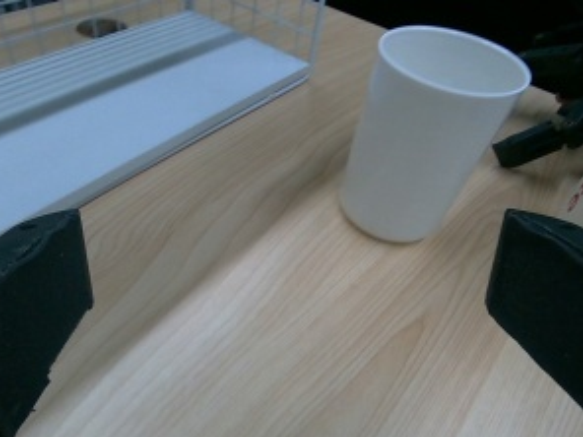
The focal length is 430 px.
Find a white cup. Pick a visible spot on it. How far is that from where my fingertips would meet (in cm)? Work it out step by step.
Where the fingertips would meet: pixel (298, 244), depth ≈ 11.2 cm
White cup: pixel (442, 113), depth ≈ 19.2 cm
Ahead = object depth − fingertip depth = 19.2 − 11.2 = 8.0 cm
Right of the fingertips ≈ 7.2 cm
Down from the fingertips ≈ -5.8 cm
Straight-line distance = √(ahead² + right² + down²) = √(8.0² + 7.2² + (-5.8)²) = 12.2 cm
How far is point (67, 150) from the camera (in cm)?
26.5
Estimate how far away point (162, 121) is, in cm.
29.6
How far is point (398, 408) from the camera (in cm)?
19.1
